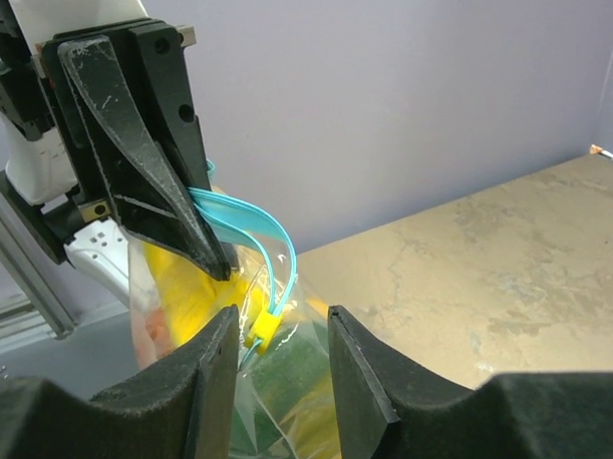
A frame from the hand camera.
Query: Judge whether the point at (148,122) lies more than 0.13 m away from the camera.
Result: Yes
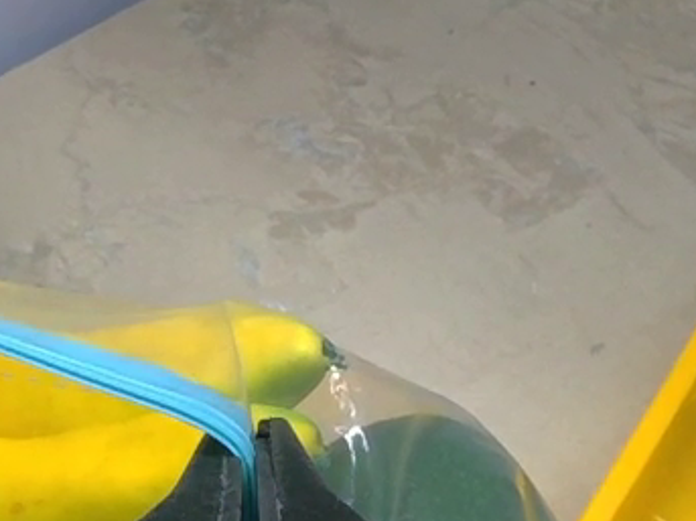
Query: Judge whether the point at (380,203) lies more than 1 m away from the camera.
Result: No
